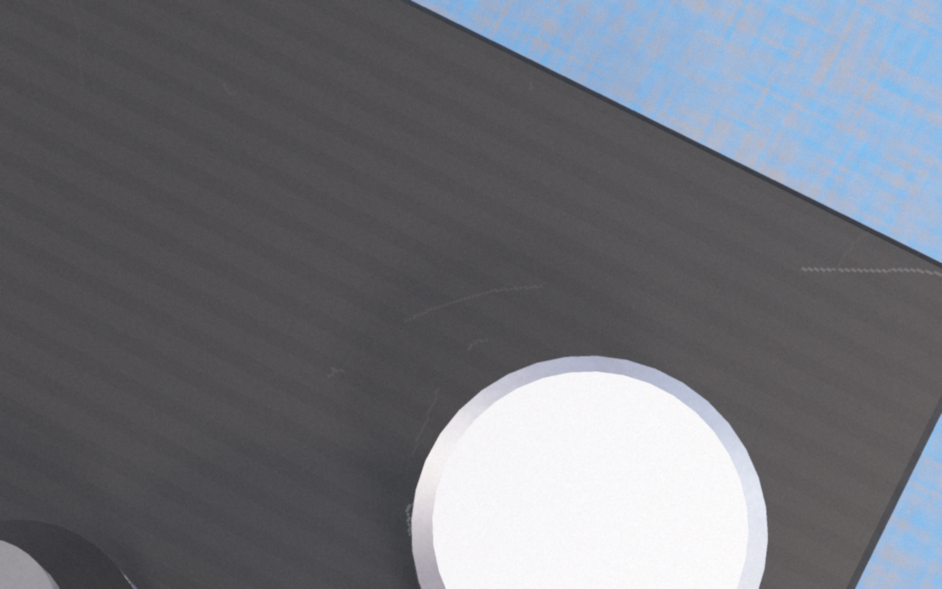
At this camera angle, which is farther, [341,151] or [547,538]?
[341,151]

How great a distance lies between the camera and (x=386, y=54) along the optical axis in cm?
63.2

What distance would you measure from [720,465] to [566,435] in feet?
0.095

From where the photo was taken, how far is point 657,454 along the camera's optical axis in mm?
483

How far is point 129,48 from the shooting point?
24.93 inches

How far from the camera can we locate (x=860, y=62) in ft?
4.485

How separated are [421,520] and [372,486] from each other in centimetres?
12.4

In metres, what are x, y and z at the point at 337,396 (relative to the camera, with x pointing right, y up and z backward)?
(-0.031, -0.024, -0.611)

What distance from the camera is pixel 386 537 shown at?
0.602 m

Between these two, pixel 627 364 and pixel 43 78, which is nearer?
pixel 627 364

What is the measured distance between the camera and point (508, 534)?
0.479 m

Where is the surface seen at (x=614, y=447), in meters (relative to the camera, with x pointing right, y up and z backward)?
(0.027, -0.028, -0.483)

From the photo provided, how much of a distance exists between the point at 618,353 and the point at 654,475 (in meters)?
0.133

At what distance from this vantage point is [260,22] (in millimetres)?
635

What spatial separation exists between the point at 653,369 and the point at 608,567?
0.039 m

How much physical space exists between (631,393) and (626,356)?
12.7 centimetres

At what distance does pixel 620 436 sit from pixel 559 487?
0.015m

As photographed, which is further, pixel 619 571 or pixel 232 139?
pixel 232 139

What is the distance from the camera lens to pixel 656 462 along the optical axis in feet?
1.582

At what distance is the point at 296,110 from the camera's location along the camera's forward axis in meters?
0.629

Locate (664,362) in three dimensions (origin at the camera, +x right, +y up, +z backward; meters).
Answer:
(0.046, -0.016, -0.612)
